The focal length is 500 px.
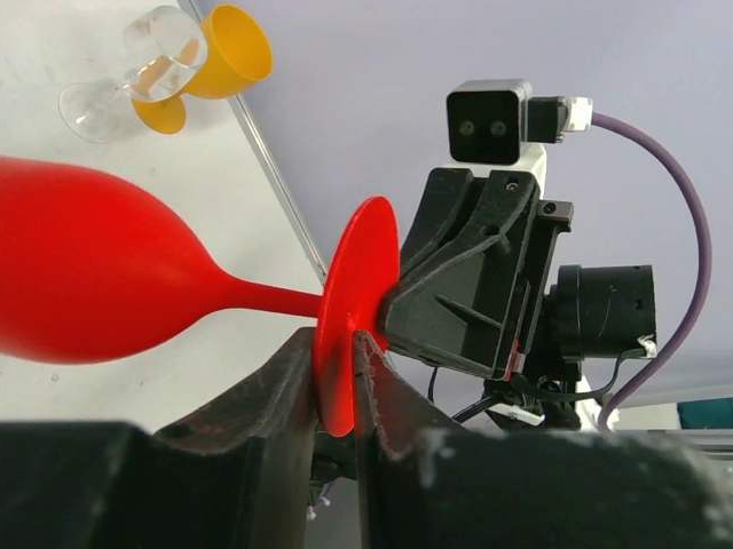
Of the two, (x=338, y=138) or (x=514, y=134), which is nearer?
(x=514, y=134)

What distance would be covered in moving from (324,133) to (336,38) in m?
0.14

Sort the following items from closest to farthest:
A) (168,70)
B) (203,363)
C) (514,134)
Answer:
(514,134), (168,70), (203,363)

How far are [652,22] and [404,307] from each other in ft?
1.80

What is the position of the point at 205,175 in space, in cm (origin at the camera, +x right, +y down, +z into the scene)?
(-21.6, -13.3, 65.9)

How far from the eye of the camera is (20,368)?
1.447ft

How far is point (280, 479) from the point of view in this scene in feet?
0.21

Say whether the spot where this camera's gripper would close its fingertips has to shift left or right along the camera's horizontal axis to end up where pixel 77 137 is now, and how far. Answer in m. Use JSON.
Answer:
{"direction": "left", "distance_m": 0.305}

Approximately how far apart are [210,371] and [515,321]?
0.47m

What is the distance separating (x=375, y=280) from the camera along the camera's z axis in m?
0.17

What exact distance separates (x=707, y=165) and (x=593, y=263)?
17.6 centimetres

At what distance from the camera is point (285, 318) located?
0.73m

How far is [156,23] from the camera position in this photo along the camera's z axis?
0.43 metres

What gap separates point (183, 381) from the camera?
0.57 metres

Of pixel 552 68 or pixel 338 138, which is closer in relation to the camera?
pixel 552 68

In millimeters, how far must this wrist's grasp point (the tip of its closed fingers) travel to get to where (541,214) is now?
147

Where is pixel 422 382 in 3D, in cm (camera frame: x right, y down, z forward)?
(10.3, 20.2, 92.7)

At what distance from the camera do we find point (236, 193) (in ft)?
2.29

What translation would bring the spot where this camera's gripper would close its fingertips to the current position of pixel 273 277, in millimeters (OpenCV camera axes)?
(-128, -15, 575)

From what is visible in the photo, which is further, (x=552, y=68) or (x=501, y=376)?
(x=552, y=68)

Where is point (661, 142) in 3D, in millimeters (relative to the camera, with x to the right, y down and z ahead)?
(349, -156, 593)

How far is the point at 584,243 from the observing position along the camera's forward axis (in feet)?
2.24

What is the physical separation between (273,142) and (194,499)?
0.82 meters

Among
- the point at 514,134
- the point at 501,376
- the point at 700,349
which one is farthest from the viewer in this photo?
the point at 700,349

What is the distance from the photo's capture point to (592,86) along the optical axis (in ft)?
1.94

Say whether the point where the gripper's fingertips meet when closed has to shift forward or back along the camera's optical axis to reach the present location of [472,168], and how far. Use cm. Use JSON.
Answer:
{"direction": "forward", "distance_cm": 13.5}

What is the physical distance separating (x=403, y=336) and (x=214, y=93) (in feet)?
1.55
